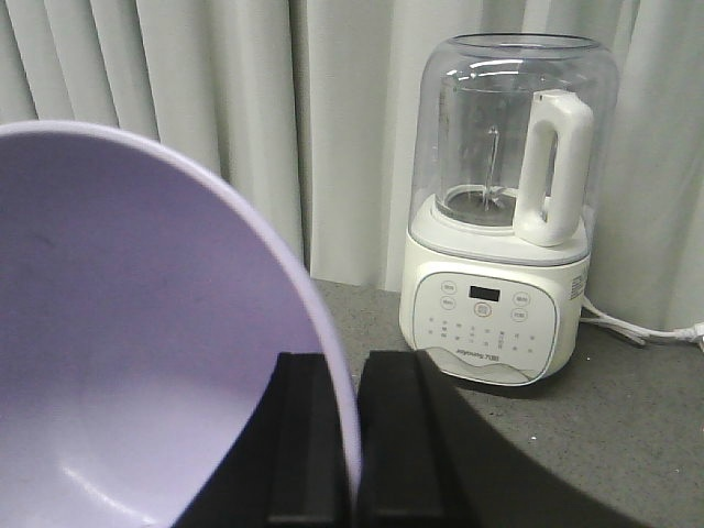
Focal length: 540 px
Question: Tell me how far into the scene the point at (394, 454) sits, measured from the camera. I need it in millimetres.
Answer: About 81 mm.

Question: For this image, determine the depth of the point at (545, 352). I need it in millimetres.
Answer: About 566 mm.

Question: How far away does the point at (446, 388) sit from the point where this was shot? I need it in millimetres.
Answer: About 96 mm.

Question: What's the range from the camera to the point at (223, 220)? I need it in millimetres.
Answer: About 132 mm.

Question: Find how much deeper the point at (681, 99) is than the point at (285, 435) in this image. I need it in millimetres.
Answer: About 525 mm.

Question: Depth reading at the point at (298, 17)? I need it in millimetres.
Answer: About 721 mm.

